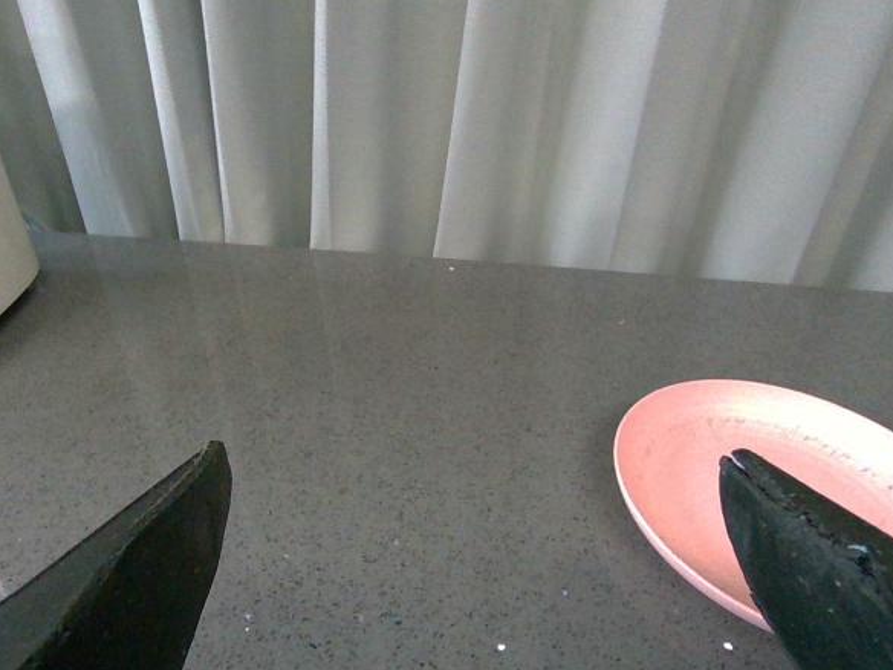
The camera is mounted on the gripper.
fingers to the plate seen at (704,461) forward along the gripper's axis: 25.9 cm
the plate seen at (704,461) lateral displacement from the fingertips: right by 20.2 cm
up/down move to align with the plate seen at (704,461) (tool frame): down by 22.7 cm
